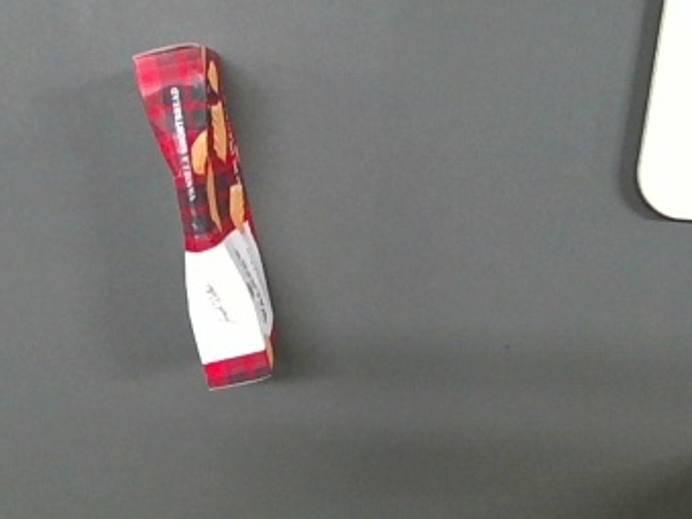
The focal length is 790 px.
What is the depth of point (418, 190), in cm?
57.5
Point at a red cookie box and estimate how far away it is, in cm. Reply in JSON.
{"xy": [212, 216], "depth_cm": 48.4}
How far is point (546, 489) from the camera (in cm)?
62.1
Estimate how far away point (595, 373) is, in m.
0.60
